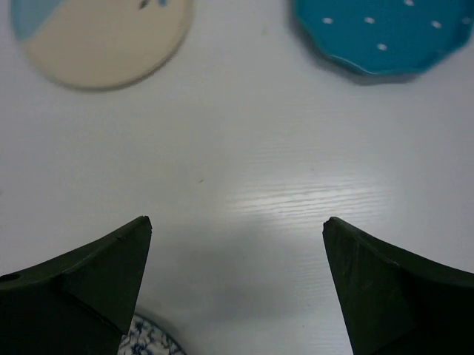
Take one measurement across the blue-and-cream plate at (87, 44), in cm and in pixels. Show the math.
Real size ≈ 18.3 cm
Opposite edges: (21, 44), (178, 44)
Apparent size = 178 - 21 = 157 px
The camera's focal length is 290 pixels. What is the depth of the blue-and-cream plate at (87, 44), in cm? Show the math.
Distance from the camera = focal length · real size / apparent size = 290 · 18.3 / 157 = 33.8 cm
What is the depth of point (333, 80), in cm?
31.5
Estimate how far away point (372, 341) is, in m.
0.096
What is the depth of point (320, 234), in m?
0.289
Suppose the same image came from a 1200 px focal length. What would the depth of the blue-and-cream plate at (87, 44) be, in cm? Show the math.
Distance from the camera = focal length · real size / apparent size = 1200 · 18.3 / 157 = 139.9 cm
